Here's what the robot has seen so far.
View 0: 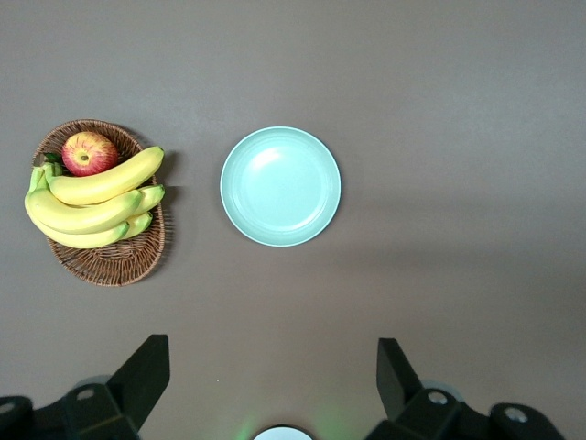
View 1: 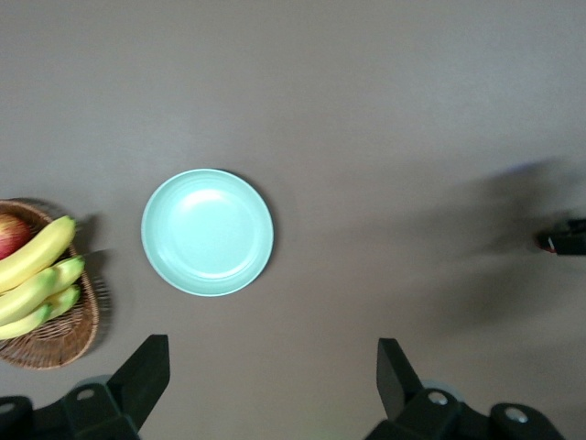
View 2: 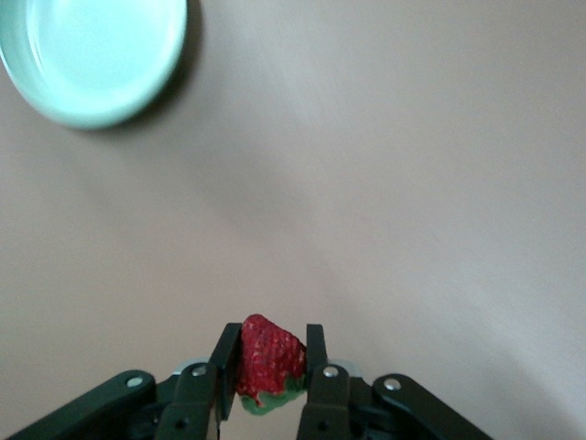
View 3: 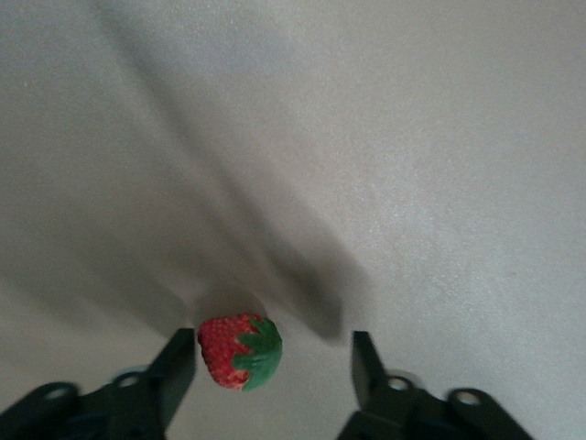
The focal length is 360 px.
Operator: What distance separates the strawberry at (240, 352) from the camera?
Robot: 0.137 meters
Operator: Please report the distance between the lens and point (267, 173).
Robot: 0.142 meters
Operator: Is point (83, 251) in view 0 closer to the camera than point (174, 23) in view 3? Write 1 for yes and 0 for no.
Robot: 0
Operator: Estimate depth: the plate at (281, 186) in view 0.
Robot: 0.603 meters
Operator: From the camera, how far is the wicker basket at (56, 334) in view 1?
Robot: 0.583 meters
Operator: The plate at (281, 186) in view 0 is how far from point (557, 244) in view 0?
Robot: 0.501 meters
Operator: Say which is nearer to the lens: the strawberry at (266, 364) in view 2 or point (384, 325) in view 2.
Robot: the strawberry at (266, 364) in view 2
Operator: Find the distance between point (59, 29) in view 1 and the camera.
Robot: 0.504 meters
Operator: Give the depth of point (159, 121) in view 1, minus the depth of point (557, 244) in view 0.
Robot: -0.098 meters
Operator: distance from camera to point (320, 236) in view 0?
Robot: 0.625 meters
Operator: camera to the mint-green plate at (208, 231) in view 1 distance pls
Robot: 0.556 meters
